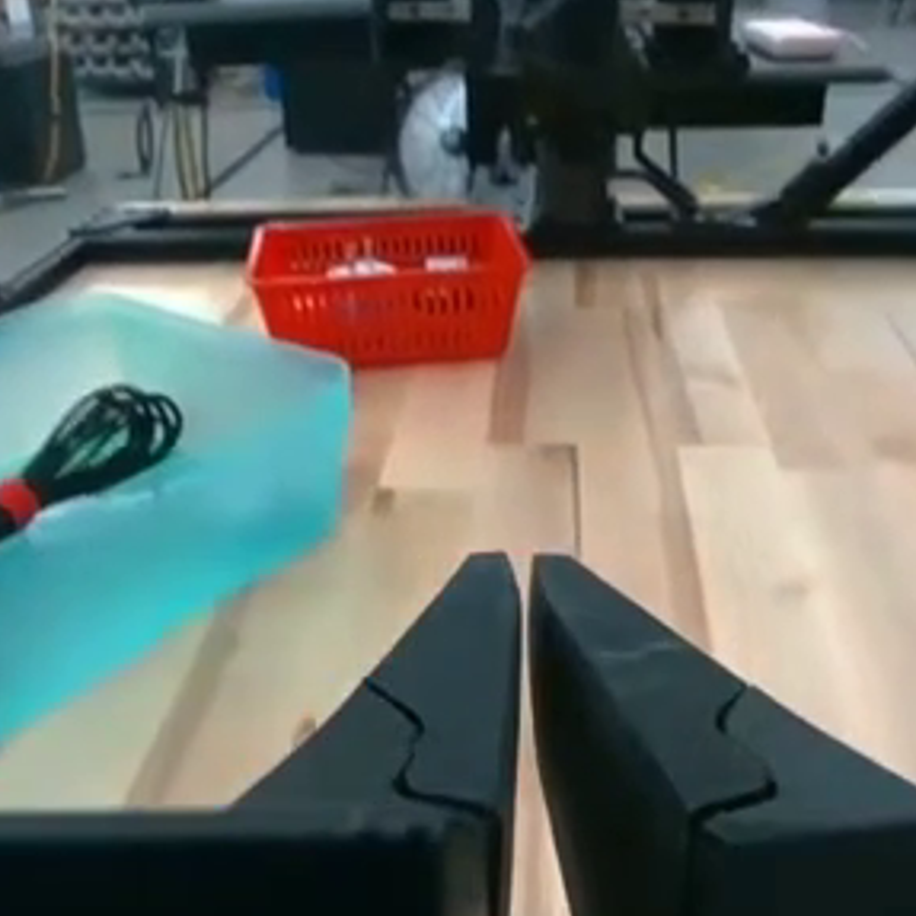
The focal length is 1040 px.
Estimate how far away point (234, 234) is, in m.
0.766
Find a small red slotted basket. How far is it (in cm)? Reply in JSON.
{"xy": [387, 292], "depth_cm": 55.2}
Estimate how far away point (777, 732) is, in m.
0.067
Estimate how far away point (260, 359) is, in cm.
43.6
